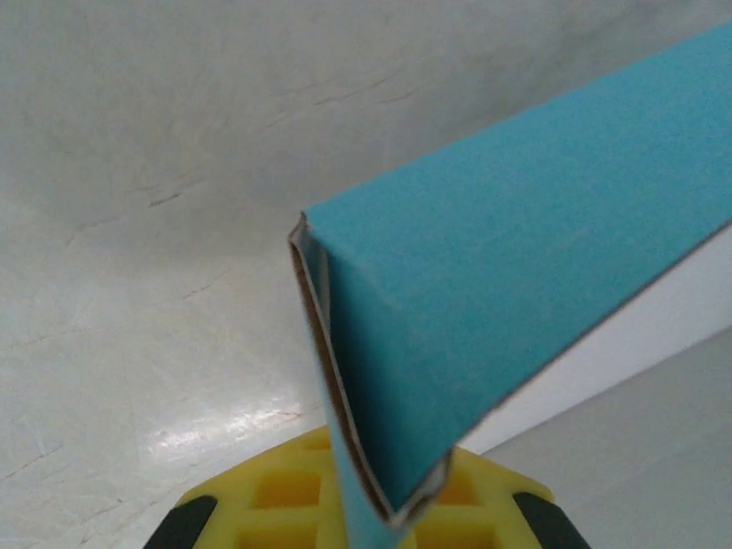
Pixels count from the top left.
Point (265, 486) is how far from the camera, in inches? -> About 2.7 inches
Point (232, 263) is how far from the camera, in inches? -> About 5.2 inches
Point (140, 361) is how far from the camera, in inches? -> About 5.1 inches
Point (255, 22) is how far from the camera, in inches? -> About 4.6 inches
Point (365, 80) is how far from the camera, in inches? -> About 5.1 inches
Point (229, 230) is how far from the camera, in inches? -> About 5.1 inches
